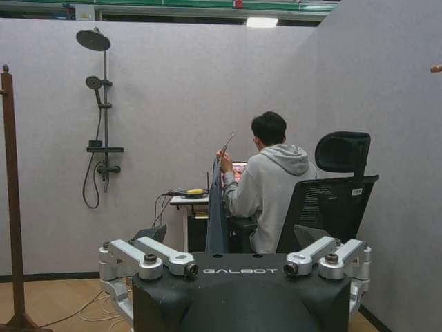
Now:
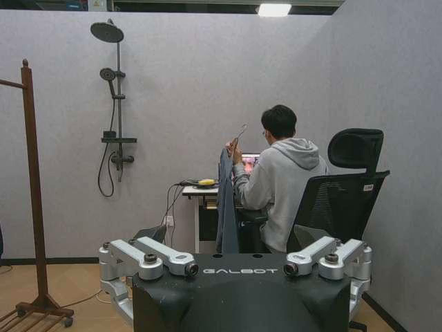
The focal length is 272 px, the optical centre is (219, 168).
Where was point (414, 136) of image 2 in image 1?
[401, 141]
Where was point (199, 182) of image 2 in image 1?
[188, 191]
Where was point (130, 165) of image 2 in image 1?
[117, 175]
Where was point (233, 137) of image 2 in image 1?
[222, 146]
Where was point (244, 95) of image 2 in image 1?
[232, 104]
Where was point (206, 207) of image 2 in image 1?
[195, 217]
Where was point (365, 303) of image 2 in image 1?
[359, 314]
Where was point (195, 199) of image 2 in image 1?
[183, 209]
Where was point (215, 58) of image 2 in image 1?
[203, 67]
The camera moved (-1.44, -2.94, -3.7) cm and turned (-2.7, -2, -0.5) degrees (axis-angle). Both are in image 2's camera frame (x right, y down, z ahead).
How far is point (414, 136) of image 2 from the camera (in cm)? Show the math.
Match in image 1: (401, 141)
Lens distortion: small
Without the rotation = (401, 141) rotated by (2.7, 2, 0.5) degrees = (416, 129)
Disparity in y = 129 - 136 = -7 px, too small to triangulate
Depth by eye ≈ 141.8 cm
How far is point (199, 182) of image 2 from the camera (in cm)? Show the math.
Match in image 1: (188, 191)
Lens distortion: small
Without the rotation = (188, 191) rotated by (2.7, 2, 0.5) degrees = (198, 178)
Disparity in y = 178 - 182 = -4 px, too small to triangulate
Depth by eye ≈ 207.6 cm
